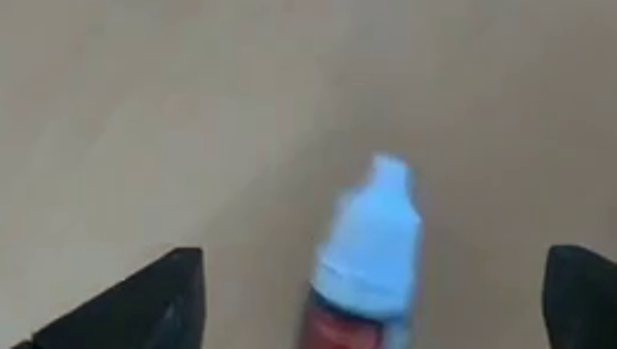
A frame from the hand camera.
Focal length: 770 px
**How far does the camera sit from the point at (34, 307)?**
17.6 cm.

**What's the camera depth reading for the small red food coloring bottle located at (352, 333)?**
14.5 cm.

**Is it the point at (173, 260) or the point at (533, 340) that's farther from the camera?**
The point at (533, 340).

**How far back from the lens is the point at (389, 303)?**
14.5 cm.

